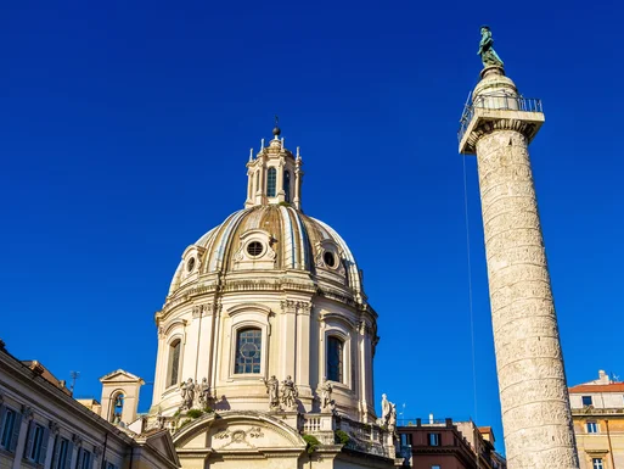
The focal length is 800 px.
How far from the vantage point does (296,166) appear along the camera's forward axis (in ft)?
188

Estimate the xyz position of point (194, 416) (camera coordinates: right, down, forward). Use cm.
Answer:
(-622, 955, 4238)

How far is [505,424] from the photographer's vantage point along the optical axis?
2615 cm

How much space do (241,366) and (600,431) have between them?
26.0 metres

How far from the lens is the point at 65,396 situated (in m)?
25.9

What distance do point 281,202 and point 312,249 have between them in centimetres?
584

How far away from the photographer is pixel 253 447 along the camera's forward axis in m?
40.9

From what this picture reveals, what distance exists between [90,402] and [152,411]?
3655mm

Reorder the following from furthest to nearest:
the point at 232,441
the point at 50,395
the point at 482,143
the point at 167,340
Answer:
the point at 167,340 → the point at 232,441 → the point at 482,143 → the point at 50,395

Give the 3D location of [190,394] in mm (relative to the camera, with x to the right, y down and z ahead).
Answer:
(-6590, 8633, 43567)

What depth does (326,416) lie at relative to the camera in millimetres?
41871

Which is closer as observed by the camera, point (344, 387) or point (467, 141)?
point (467, 141)

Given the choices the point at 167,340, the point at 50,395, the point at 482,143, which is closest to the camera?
the point at 50,395

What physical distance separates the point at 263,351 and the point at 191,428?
6458mm

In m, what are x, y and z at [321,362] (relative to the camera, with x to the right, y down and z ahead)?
(0.56, 7.33, 46.12)

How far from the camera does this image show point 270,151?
56.9 m

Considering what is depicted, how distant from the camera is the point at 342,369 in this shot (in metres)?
47.5

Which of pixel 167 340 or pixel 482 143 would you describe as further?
pixel 167 340

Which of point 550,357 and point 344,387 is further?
point 344,387

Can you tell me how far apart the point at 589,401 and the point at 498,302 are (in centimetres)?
3333

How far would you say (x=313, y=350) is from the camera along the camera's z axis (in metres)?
46.2

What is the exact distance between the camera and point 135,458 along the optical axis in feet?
102

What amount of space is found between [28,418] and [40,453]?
132 cm
